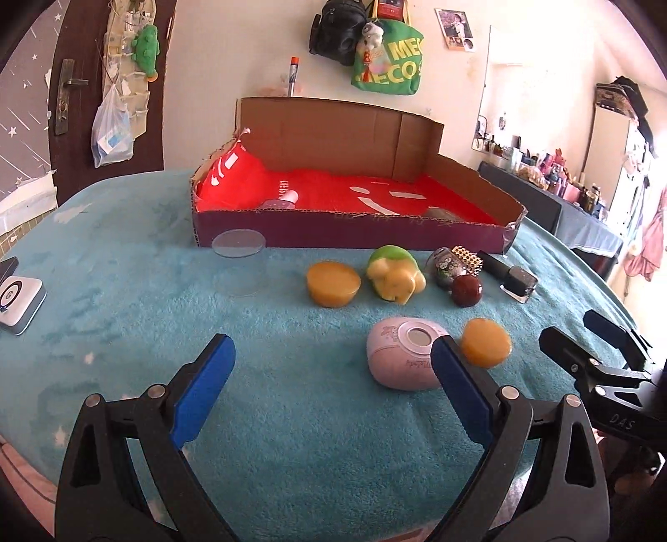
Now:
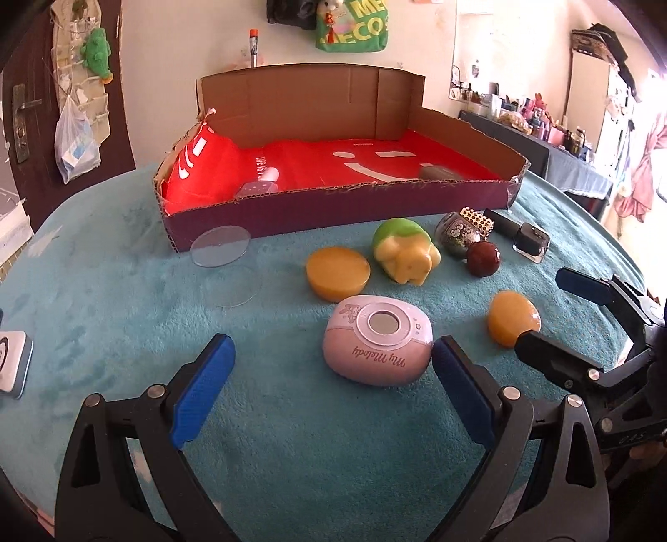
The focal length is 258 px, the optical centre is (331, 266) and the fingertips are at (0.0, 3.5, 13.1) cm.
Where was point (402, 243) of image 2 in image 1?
[391, 265]
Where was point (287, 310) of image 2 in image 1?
[284, 307]
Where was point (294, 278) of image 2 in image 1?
[296, 283]
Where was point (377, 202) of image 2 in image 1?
[378, 232]
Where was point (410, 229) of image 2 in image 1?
[400, 254]
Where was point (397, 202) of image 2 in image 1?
[397, 235]
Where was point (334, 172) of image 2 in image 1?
[347, 202]
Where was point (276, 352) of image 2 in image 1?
[270, 337]
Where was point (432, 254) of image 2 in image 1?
[417, 278]
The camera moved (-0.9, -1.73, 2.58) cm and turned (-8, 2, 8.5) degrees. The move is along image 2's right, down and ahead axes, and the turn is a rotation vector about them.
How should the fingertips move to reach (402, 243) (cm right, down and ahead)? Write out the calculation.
In image 1: (391, 265)
Lens distortion: small
With the camera's turn undone = (391, 265) rotated by (8, -2, -8.5) degrees = (379, 221)
Disparity in x = 379 - 402 = -23 px
Pixels from centre = 379 - 331 = 48 px
Depth = (focal length * move right - pixels from centre * move ahead) / disparity = (258 * (-0.9) - 48 * 2.58) / (-23) = (-232.2 - 123.84) / (-23) = -356.04 / (-23) = 15.5 cm
Right of the camera = (x - centre x) * depth / focal length = (402 - 331) * 15.5 / 258 = 4.3 cm
Down from the camera = (y - centre y) * depth / focal length = (243 - 266) * 15.5 / 258 = -1.4 cm
Offset = (right, down, depth) - fingertips = (4.3, -1.4, 15.5) - (0.0, 3.5, 13.1) = (4.3, -4.9, 2.4) cm
Is that point where the fingertips would close? no
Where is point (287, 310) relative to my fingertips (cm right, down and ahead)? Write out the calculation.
In image 1: (284, 307)
Lens distortion: small
With the camera's turn undone = (284, 307) rotated by (8, -2, -8.5) degrees = (279, 278)
Disparity in y = 278 - 310 = -32 px
Pixels from centre = 278 - 266 = 12 px
Depth = (focal length * move down - pixels from centre * move ahead) / disparity = (258 * (-1.73) - 12 * 2.58) / (-32) = (-446.34 - 30.96) / (-32) = -477.3 / (-32) = 14.9 cm
Right of the camera = (x - centre x) * depth / focal length = (287 - 331) * 14.9 / 258 = -2.5 cm
Down from the camera = (y - centre y) * depth / focal length = (310 - 266) * 14.9 / 258 = 2.5 cm
Offset = (right, down, depth) - fingertips = (-2.5, 2.5, 14.9) - (0.0, 3.5, 13.1) = (-2.5, -1.0, 1.8) cm
Is that point where the fingertips would close? no
